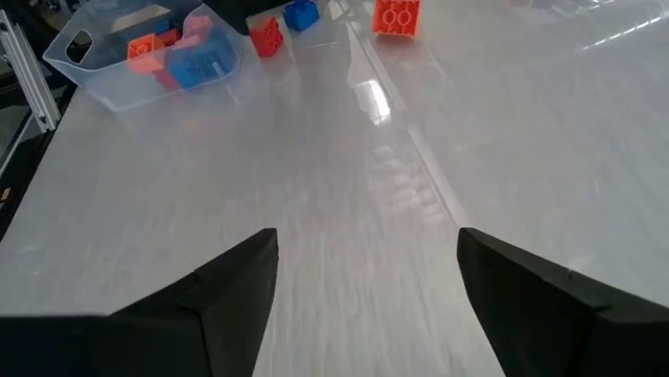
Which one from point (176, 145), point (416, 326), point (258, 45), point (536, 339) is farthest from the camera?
point (258, 45)

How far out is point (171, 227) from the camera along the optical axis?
0.28 meters

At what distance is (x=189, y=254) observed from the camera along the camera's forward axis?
0.865ft

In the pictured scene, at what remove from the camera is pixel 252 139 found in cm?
32.4

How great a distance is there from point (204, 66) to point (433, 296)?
34.3cm

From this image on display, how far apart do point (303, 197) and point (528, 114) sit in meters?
0.18

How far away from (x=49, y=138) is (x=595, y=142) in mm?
577

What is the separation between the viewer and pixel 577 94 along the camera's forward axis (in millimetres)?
258

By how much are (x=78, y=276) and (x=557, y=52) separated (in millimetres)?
447

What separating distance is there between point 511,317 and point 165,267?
0.25 meters

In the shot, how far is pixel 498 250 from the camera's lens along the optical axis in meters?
0.09

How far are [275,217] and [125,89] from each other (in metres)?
0.28

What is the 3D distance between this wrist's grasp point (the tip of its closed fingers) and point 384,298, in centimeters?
11.1

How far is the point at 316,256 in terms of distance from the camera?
0.24 m

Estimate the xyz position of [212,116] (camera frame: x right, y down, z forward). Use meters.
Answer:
(-0.127, -0.076, 0.363)

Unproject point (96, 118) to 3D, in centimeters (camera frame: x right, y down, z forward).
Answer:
(-29.7, -8.7, 42.6)

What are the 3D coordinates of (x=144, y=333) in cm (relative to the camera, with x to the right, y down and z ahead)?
(-2.5, 1.9, 4.5)

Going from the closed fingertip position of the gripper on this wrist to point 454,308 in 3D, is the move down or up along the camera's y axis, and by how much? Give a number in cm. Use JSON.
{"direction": "down", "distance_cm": 5.0}

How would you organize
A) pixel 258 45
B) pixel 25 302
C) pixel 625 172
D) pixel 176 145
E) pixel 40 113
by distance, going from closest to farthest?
pixel 625 172, pixel 25 302, pixel 176 145, pixel 258 45, pixel 40 113

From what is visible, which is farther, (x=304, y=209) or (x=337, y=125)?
(x=337, y=125)

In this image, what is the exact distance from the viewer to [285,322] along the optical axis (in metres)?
0.21

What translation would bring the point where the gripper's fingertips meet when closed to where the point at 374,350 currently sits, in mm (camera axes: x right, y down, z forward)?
(14, 73, 82)

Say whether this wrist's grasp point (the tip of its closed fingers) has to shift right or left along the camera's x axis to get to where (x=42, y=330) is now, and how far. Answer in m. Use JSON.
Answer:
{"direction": "left", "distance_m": 0.041}

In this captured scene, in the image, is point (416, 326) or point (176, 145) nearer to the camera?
point (416, 326)

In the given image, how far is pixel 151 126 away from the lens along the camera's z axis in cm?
38.4

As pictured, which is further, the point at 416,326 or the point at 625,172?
the point at 625,172

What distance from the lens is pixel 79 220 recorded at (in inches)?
12.66
